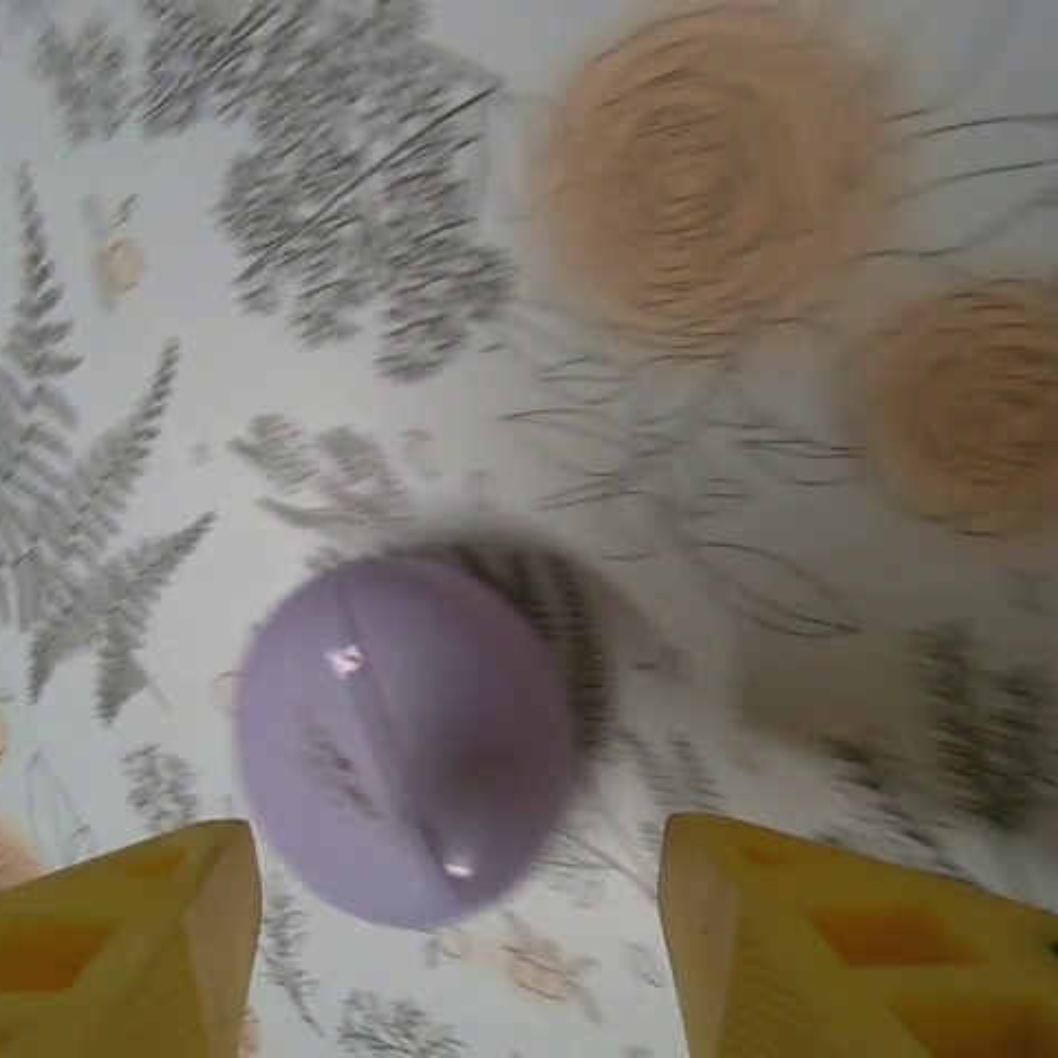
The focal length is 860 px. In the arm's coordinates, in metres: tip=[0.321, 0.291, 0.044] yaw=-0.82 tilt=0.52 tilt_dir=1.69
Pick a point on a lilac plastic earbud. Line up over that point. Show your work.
Lilac plastic earbud: at (406, 739)
Going straight down, the gripper lands at: (503, 806)
Gap right in the image ≈ -0.010 m
Gap up in the image ≈ 0.010 m
Image right, in the arm's axes = (cos(yaw), sin(yaw)) = (cos(-0.82), sin(-0.82)) = (0.682, -0.731)
Image up, in the arm's axes = (-sin(yaw), cos(yaw)) = (0.731, 0.682)
Move = gap right × image right + gap up × image up = -0.010 × (0.682, -0.731) + 0.010 × (0.731, 0.682) = (0.000, 0.014) m
Target = tip + move = (0.321, 0.291) + (0.000, 0.014) = (0.321, 0.305) m
Distance to move = √(0.000² + 0.014²) = 0.014 m
Lined up before moving (within 0.02 m)? 0.014 < 0.02, so yes
